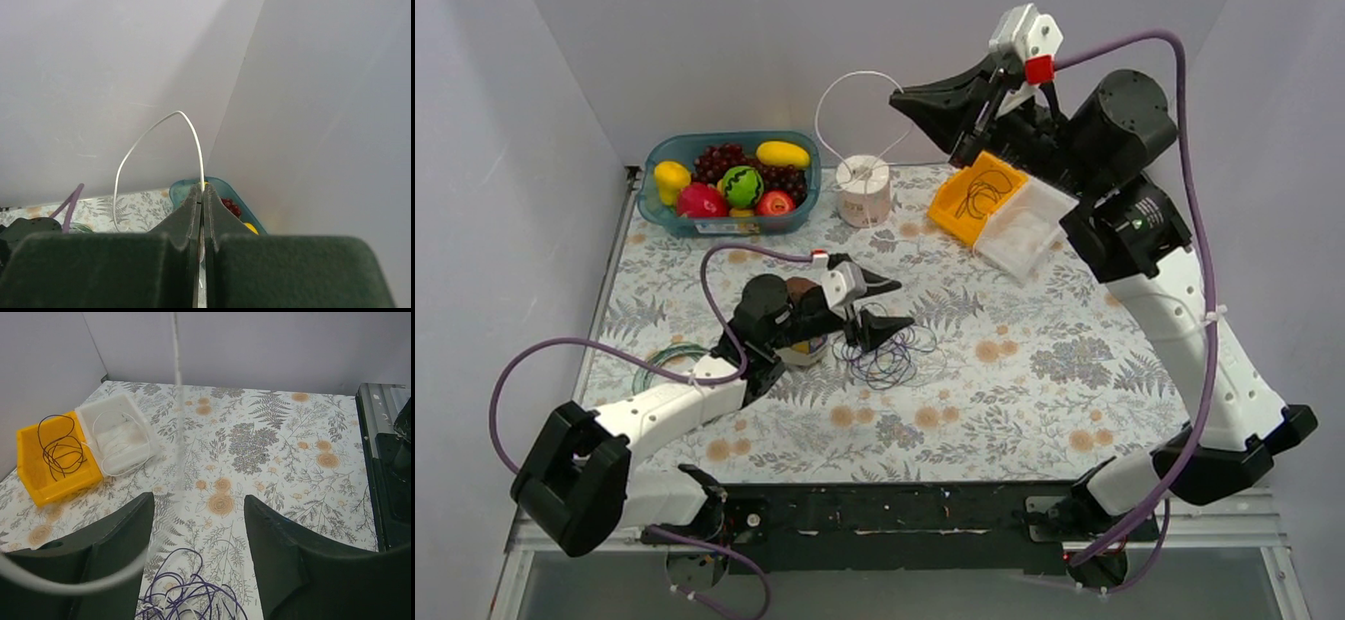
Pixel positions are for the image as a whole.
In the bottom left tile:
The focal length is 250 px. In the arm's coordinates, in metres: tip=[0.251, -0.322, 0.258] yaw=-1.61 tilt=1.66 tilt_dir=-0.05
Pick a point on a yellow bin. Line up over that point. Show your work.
Yellow bin: pixel (31, 488)
Where the gripper would land: (220, 613)
Offset right in the picture ≈ -0.311 m
Offset up in the picture ≈ 0.184 m
Picture right, in the arm's axes = (cos(yaw), sin(yaw)) = (cos(-1.61), sin(-1.61)) = (-0.039, -0.999)
Picture up, in the arm's axes = (-sin(yaw), cos(yaw)) = (0.999, -0.039)
Move = offset right × picture right + offset up × picture up = -0.311 × (-0.039, -0.999) + 0.184 × (0.999, -0.039) = (0.196, 0.304) m
New position = tip + move = (0.251, -0.322) + (0.196, 0.304) = (0.447, -0.018) m
Distance to move = √(0.196² + 0.304²) = 0.362 m
Lined up to begin with (within 0.02 m)? 0.362 ≥ 0.02, so no
